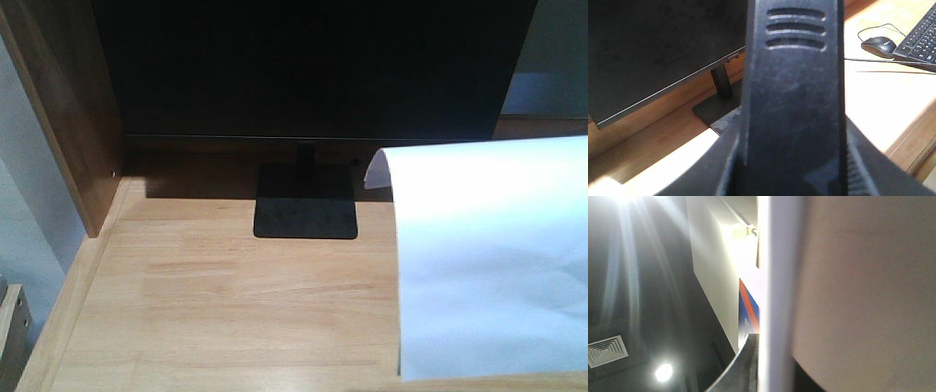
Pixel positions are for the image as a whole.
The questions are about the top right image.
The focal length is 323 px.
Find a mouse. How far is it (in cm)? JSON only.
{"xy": [879, 46], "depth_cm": 85.3}
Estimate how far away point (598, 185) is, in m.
0.643
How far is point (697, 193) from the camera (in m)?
0.069
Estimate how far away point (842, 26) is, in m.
0.104
